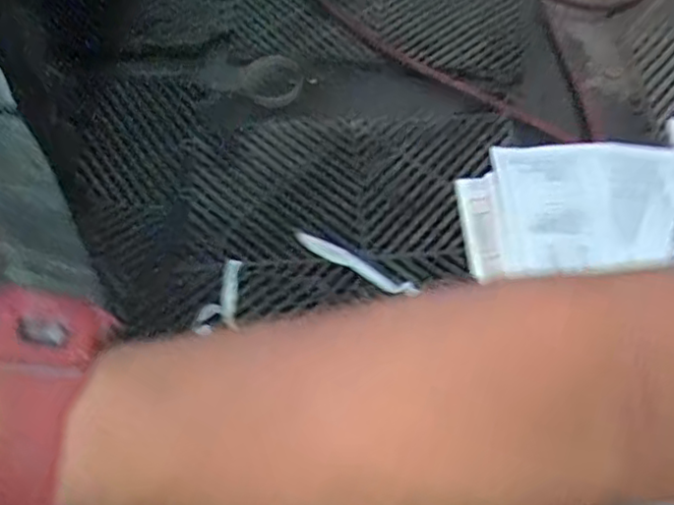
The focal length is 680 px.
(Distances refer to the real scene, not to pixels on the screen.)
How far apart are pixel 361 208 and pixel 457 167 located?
5.01 inches

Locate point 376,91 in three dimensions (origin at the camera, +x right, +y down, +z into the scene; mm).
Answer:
(50, -203, 859)

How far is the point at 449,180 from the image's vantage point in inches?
31.77

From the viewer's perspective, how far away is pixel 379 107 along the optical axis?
0.84 m

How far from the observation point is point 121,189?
783 millimetres

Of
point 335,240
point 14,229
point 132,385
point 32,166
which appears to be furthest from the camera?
point 335,240

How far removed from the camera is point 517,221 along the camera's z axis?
75.6cm

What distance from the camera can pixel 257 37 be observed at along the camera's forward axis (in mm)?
916

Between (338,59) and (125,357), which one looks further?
(338,59)

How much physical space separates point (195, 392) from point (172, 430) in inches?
0.53

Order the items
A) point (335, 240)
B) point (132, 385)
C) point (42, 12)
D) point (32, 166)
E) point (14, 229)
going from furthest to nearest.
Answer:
1. point (42, 12)
2. point (335, 240)
3. point (14, 229)
4. point (32, 166)
5. point (132, 385)

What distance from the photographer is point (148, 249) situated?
29.31 inches

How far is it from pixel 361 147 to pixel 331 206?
0.312 ft

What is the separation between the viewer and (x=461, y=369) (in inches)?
9.08

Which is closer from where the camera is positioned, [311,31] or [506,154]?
[506,154]

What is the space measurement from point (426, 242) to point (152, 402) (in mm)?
567

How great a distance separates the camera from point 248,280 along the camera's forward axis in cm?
72.5

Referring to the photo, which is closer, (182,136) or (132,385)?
(132,385)

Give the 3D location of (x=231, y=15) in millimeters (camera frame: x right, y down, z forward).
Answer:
(-143, -323, 925)

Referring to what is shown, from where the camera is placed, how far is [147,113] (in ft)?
2.77

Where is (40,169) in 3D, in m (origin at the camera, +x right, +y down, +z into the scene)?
(-0.128, -0.036, 0.293)

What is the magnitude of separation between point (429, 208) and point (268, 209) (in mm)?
184

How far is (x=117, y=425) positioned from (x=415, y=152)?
65.8 centimetres
